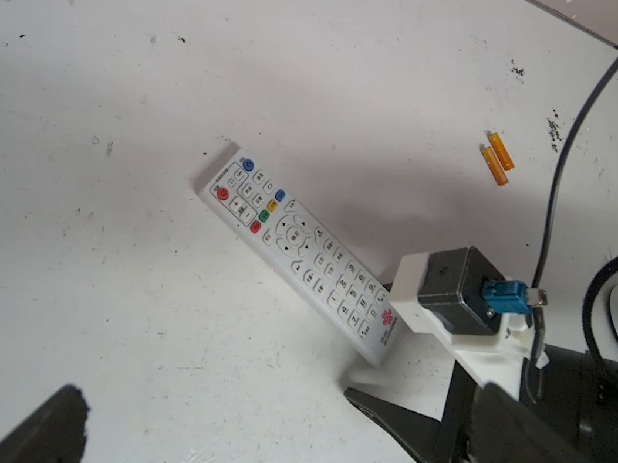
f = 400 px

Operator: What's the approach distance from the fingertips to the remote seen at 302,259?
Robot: About 6.9 in.
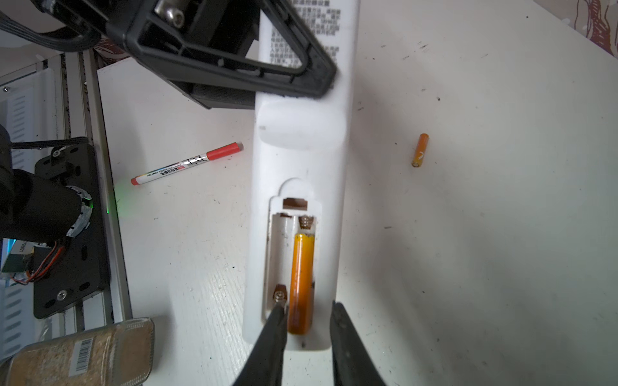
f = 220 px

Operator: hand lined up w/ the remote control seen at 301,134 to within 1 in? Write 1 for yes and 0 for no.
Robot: 0
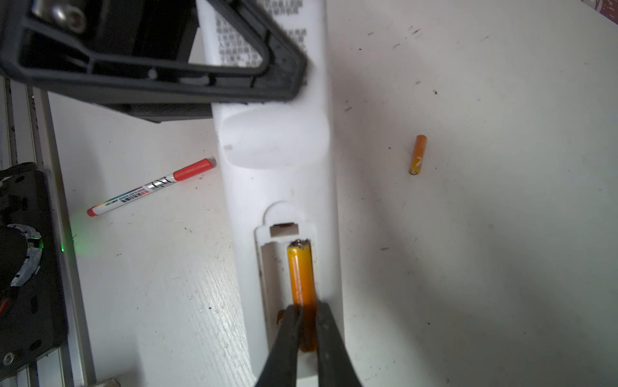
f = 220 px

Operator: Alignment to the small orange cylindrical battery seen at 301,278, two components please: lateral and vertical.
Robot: 0.1 in to the left, 0.6 in up.
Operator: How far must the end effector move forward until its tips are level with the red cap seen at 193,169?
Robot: About 6.6 in.
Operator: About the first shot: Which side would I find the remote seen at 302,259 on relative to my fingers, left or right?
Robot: Right.
